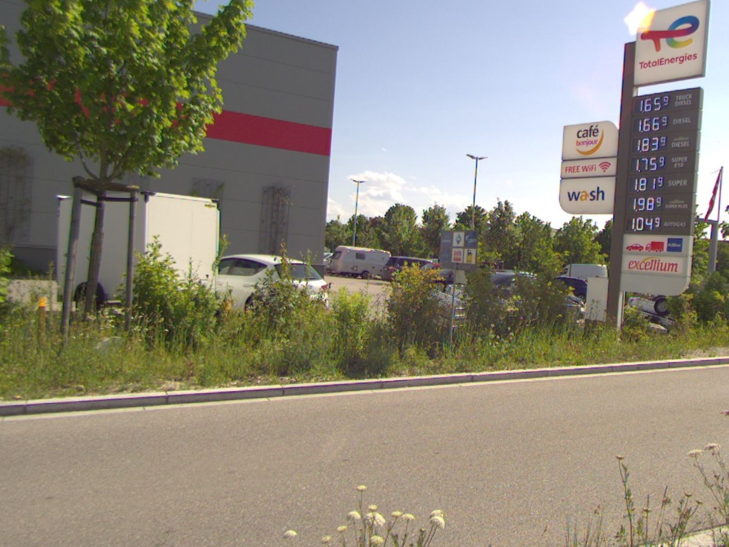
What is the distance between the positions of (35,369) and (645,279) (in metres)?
10.1

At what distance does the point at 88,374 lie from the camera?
21.1 ft

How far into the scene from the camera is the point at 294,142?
23.9 m

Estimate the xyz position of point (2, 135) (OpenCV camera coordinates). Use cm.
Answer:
(-1090, -403, 2030)

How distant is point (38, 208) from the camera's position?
20.8 m

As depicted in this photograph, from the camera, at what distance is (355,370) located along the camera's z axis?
23.3ft

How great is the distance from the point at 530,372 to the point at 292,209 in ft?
57.7

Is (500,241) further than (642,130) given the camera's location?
Yes

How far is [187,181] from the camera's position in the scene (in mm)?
22472

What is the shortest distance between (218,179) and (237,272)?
387 inches

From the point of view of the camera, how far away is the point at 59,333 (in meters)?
7.72

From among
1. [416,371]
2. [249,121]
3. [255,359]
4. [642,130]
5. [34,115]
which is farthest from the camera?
[249,121]

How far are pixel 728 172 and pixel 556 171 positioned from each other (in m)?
5.91

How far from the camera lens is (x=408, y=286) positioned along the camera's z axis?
29.5 feet

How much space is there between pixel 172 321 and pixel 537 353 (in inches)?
192

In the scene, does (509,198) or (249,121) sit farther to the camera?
(509,198)

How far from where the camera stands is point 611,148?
40.3 feet

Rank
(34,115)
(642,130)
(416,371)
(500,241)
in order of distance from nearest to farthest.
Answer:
(416,371)
(34,115)
(642,130)
(500,241)

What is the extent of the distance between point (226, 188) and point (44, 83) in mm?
14722

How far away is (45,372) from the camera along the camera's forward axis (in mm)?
6416

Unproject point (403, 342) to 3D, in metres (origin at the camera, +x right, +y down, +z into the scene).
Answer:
(0.53, 0.88, 8.24)

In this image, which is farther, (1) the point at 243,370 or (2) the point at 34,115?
(2) the point at 34,115

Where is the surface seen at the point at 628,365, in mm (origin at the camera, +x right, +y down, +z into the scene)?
(3567, 1203, 8144)
